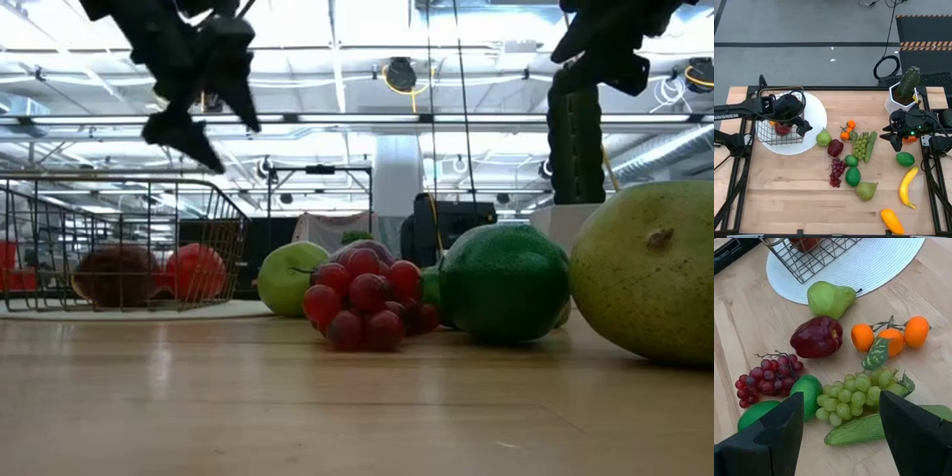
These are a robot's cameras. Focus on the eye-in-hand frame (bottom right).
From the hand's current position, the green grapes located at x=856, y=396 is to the right.
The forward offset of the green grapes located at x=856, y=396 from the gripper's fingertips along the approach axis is 5.8 in.
